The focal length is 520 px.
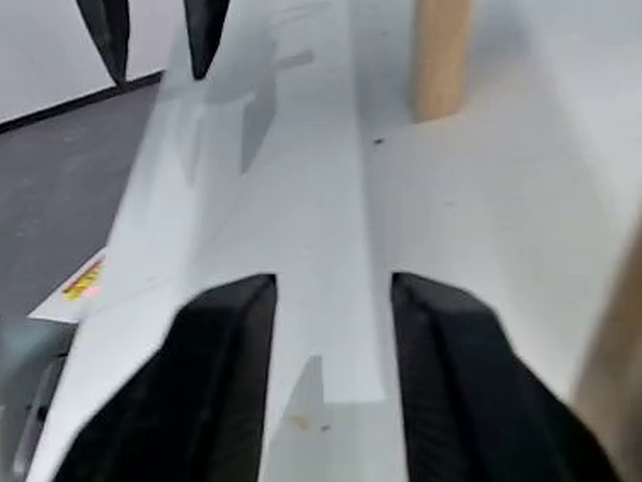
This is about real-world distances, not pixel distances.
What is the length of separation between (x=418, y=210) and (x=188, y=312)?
0.461ft

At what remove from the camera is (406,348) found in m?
0.088

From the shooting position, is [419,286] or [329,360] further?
[329,360]

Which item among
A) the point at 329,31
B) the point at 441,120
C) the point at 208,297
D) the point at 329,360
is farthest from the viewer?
the point at 329,31

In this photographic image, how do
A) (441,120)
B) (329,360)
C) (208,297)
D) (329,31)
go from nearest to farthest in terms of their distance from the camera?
(208,297) < (329,360) < (441,120) < (329,31)

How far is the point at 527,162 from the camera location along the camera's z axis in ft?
0.656

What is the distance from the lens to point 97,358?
0.206 m

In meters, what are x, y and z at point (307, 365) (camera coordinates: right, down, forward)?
(-0.005, 0.042, 0.172)

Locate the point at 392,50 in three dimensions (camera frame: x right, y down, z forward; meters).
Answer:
(0.037, -0.099, 0.276)

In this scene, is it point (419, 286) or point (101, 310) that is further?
point (101, 310)

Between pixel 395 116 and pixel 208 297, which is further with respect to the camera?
pixel 395 116

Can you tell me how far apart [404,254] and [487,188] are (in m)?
0.042

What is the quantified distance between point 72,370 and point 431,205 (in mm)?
159

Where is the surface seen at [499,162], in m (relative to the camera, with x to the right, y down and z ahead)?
(0.069, -0.030, 0.204)

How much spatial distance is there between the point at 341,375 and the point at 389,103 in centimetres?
14.0

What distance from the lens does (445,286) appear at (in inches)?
3.38

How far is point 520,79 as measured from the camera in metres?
0.231

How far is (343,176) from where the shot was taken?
22.7 cm

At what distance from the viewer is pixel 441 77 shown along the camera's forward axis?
0.220m

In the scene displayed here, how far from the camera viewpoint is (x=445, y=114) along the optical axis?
0.229 m

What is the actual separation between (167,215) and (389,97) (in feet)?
0.393

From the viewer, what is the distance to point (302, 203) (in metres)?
0.224
